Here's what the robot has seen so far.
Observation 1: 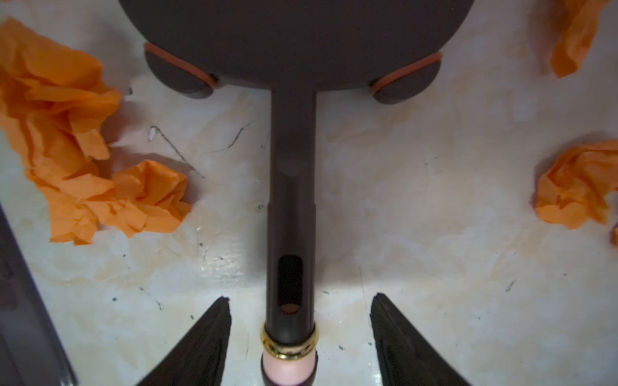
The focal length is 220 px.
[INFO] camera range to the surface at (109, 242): 12 cm
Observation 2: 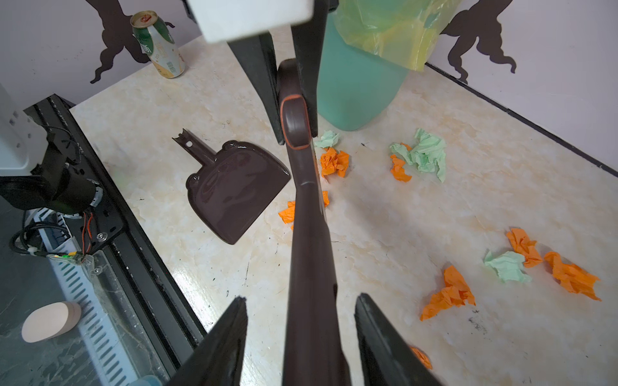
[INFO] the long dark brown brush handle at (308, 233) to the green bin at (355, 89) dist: 32 cm
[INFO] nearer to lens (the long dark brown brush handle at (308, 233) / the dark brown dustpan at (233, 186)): the long dark brown brush handle
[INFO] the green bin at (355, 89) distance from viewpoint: 37 cm
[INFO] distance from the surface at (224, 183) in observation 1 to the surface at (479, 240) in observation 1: 14 cm
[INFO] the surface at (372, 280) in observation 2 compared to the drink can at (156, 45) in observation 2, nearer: the surface at (372, 280) in observation 2
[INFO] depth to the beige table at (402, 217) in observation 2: 39 cm
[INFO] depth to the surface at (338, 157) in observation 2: 42 cm
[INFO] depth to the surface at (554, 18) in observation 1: 10 cm
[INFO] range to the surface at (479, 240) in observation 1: 12 cm
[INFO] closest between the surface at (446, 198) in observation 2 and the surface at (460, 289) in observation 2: the surface at (460, 289) in observation 2
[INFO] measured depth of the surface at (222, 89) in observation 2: 52 cm
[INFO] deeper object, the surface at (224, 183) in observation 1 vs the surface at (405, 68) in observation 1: the surface at (224, 183) in observation 1
